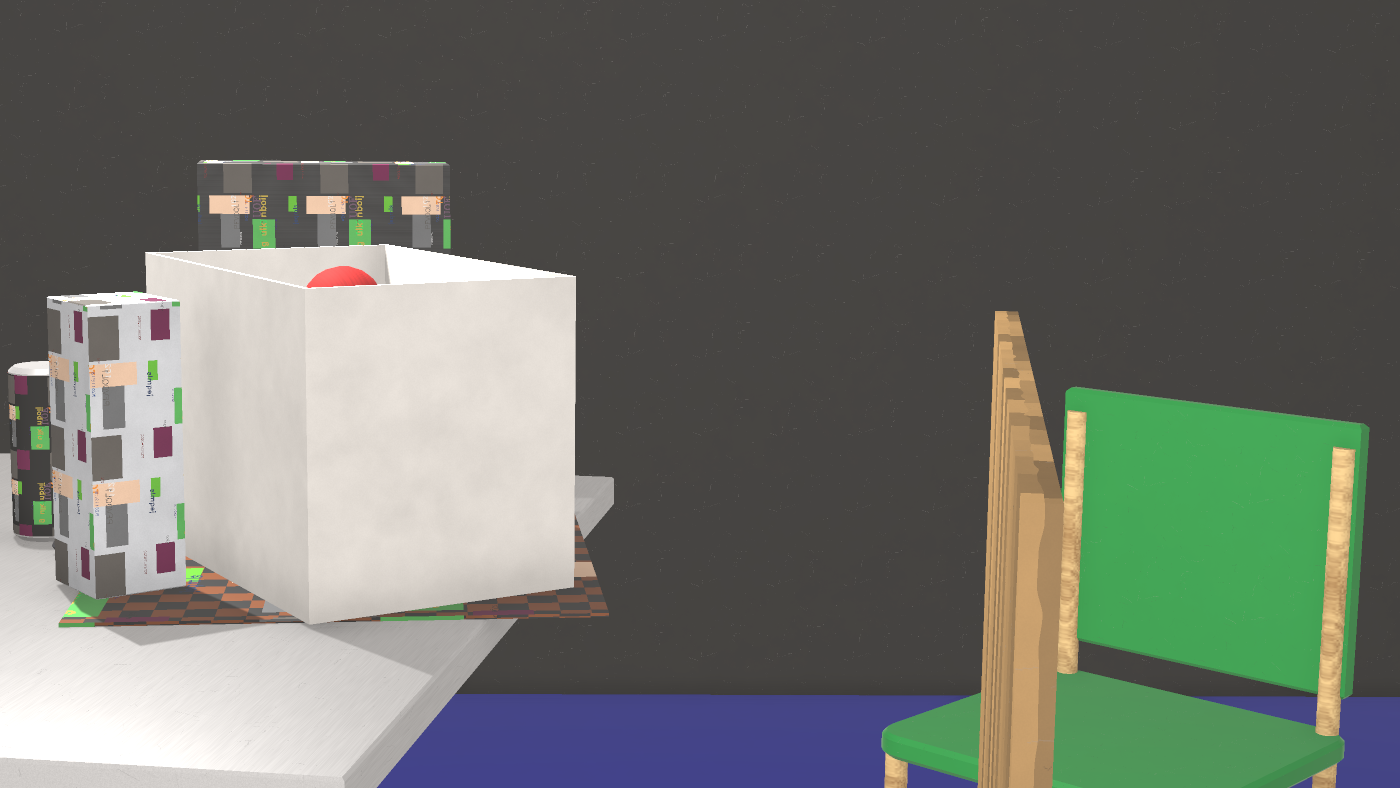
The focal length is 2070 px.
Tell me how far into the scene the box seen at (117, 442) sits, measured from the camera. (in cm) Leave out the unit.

140

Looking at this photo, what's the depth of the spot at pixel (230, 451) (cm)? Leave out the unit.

144

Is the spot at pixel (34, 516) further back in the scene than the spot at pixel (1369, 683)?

Nope

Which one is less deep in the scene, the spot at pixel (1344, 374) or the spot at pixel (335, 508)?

spot at pixel (335, 508)

